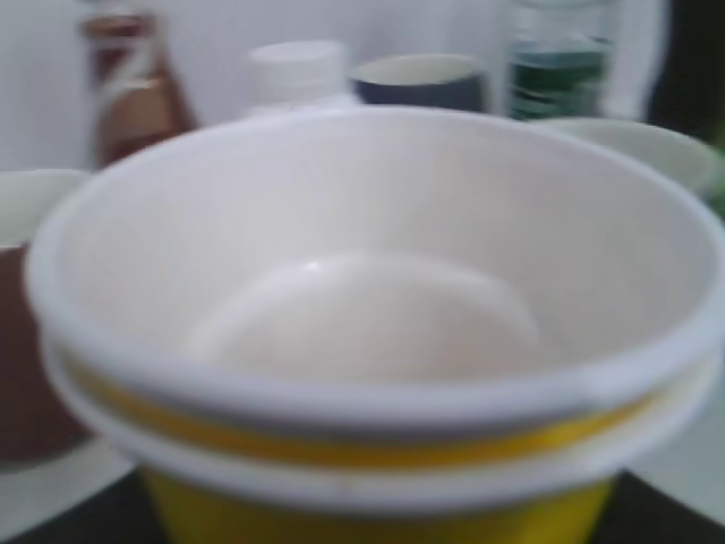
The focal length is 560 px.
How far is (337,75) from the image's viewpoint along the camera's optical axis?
21.8 cm

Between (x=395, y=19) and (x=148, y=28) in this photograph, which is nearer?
(x=148, y=28)

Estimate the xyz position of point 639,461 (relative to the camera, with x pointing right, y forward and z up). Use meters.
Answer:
(0.087, 0.177, -0.066)

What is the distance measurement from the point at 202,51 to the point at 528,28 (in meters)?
0.20

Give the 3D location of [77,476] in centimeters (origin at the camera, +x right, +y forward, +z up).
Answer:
(-9.8, 19.4, -7.7)

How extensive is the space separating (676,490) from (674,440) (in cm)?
2.0

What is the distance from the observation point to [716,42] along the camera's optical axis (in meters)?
0.35

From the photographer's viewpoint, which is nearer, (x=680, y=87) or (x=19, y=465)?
(x=19, y=465)

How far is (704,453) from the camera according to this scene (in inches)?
6.99

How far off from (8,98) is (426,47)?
271 mm

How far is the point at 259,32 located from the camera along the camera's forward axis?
1.178 feet

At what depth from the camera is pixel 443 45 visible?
0.42 m

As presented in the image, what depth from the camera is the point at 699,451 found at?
0.586ft

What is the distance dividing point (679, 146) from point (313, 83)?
0.432 ft

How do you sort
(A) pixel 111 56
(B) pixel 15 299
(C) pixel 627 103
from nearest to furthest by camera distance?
(B) pixel 15 299
(A) pixel 111 56
(C) pixel 627 103

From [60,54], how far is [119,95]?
8.3 centimetres

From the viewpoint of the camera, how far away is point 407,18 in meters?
0.40

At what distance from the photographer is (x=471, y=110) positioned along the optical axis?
1.055 ft

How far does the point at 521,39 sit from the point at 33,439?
1.052 ft

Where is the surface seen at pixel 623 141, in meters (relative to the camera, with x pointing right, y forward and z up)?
(0.097, 0.209, 0.042)

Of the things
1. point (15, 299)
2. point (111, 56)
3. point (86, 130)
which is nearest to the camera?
point (15, 299)

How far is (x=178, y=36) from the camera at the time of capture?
339mm

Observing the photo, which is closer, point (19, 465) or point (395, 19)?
point (19, 465)
